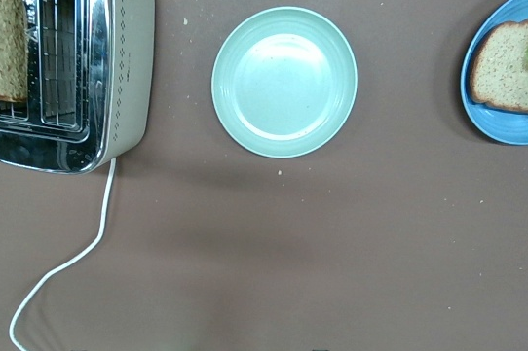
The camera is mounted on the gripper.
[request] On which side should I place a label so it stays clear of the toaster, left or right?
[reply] right
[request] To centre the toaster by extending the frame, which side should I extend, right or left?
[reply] left
